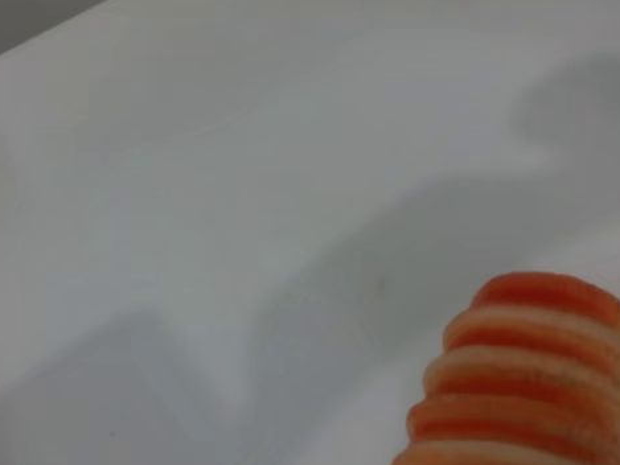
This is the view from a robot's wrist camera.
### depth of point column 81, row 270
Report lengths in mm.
Around 365 mm.

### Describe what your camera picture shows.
A rounded, ridged object in orange and peach is partly visible at the bottom right, against a smooth, pale grey surface with soft shadows across it.

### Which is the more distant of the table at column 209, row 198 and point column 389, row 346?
It's the table at column 209, row 198.

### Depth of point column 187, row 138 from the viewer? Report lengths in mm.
It's roughly 422 mm from the lens.

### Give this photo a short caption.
Ridged orange object on a pale surface

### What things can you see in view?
A ridged orange and peach object, a plain pale grey surface, and some soft shadows.

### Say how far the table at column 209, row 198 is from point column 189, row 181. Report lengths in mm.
About 20 mm, straight-line.

